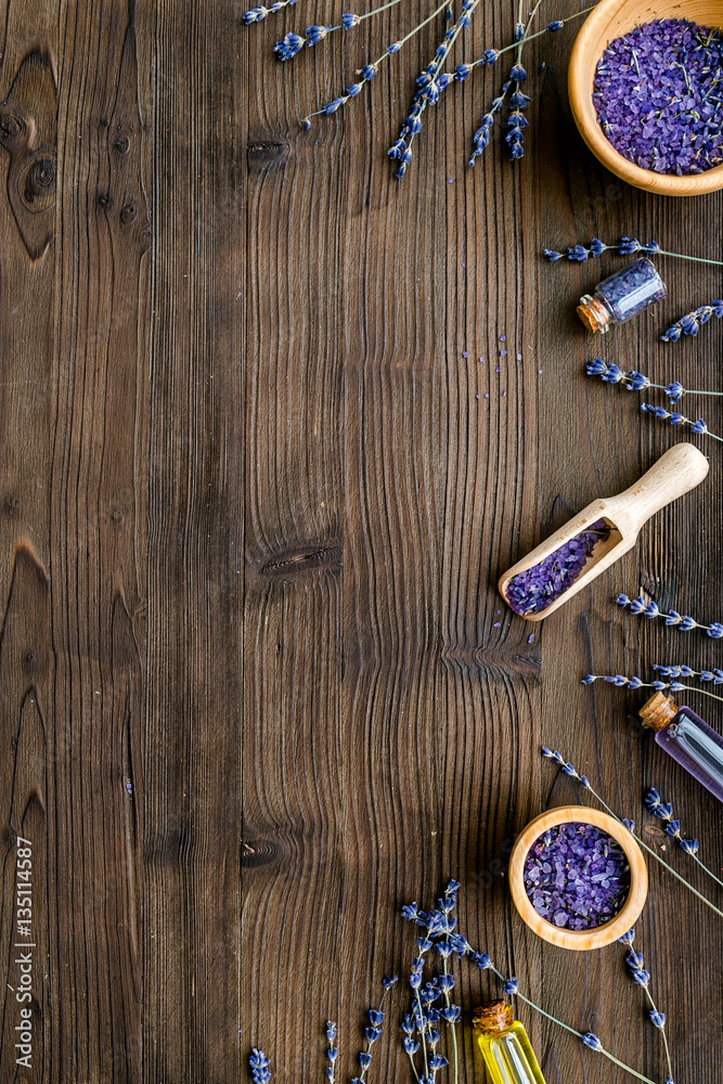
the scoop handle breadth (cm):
2.0
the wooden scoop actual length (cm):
12.9
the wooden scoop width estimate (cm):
2.9
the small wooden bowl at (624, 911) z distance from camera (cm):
51.2
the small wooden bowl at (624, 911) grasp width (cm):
7.4
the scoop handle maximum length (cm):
5.7
